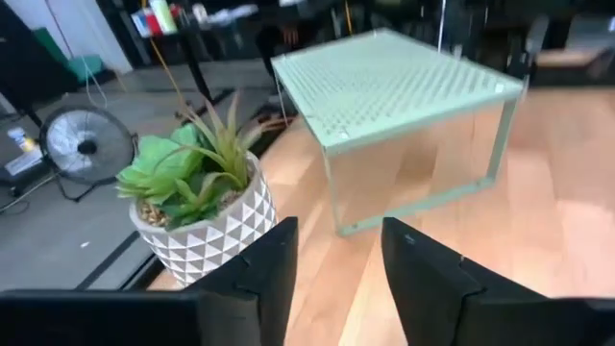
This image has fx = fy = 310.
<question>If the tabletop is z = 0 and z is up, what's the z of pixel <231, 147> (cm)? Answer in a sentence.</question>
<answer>It's 15.8 cm up.</answer>
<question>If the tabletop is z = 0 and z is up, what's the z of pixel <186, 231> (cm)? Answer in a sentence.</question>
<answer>It's 12.1 cm up.</answer>
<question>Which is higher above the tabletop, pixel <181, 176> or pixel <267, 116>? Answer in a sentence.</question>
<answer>Pixel <181, 176> is higher.</answer>
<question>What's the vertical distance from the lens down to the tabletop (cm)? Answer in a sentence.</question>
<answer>It's 28.8 cm up.</answer>
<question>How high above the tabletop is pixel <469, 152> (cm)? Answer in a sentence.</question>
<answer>Its height is 0.0 cm.</answer>
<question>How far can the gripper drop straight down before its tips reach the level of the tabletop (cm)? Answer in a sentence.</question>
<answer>I'd estimate 20.6 cm.</answer>
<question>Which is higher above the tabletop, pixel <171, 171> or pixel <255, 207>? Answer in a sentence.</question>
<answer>Pixel <171, 171> is higher.</answer>
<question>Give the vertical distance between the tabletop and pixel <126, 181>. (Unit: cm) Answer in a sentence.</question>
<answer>Its height is 14.8 cm.</answer>
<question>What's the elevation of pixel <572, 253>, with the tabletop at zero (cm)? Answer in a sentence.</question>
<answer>It's 0.0 cm up.</answer>
